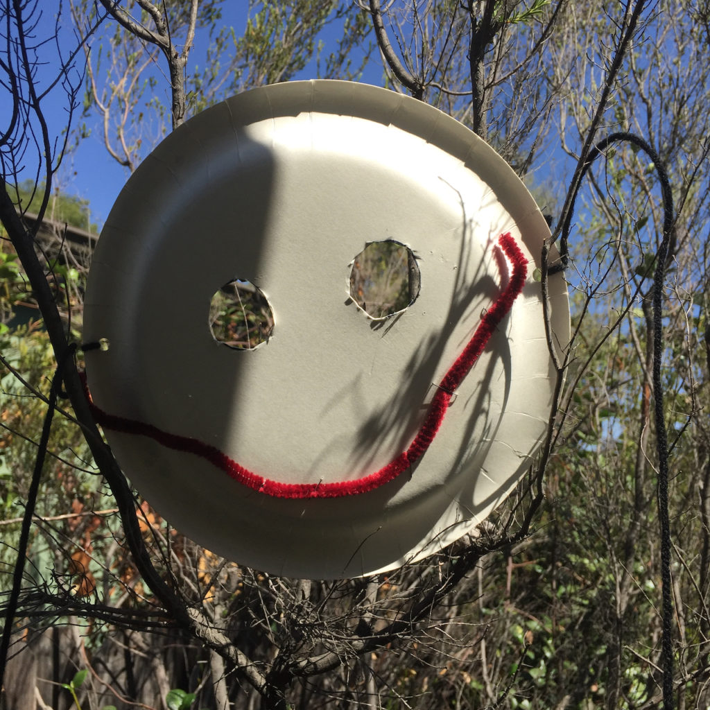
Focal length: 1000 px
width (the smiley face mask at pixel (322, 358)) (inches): 9.1
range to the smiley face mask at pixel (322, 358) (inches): 18.3
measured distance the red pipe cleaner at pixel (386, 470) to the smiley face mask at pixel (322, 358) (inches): 2.4
